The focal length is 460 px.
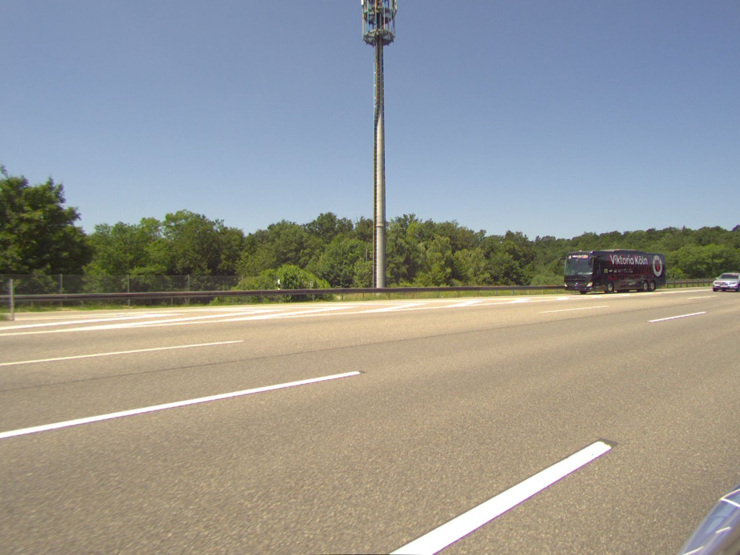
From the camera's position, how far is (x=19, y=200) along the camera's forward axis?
75.8 ft

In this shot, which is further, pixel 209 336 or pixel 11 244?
pixel 11 244

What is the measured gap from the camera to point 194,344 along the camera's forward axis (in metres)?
9.02

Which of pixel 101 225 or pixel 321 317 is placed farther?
pixel 101 225

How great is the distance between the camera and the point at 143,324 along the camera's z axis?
1204 cm

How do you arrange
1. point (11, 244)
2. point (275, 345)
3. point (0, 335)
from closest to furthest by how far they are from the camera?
point (275, 345)
point (0, 335)
point (11, 244)

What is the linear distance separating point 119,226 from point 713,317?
7665 cm

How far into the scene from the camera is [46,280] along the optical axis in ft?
74.9

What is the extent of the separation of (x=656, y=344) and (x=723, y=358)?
1458 mm

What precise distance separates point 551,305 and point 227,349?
52.2 ft

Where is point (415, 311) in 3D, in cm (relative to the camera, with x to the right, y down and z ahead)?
(165, 120, 1654)

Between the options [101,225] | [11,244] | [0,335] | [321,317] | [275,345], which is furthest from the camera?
[101,225]

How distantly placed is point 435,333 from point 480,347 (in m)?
2.04

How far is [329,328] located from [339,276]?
174 feet

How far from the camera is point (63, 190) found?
1010 inches

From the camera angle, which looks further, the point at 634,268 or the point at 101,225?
the point at 101,225

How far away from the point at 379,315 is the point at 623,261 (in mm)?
31150

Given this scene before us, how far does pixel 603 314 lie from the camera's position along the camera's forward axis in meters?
16.1

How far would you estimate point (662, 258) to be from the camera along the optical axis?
42.3 meters

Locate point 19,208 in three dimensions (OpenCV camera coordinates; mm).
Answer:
(-17999, -3422, 23385)

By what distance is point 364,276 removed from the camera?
2483 inches

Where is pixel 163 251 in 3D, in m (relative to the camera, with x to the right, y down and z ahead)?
(-33.30, -4.08, 73.95)

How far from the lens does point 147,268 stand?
70.9m
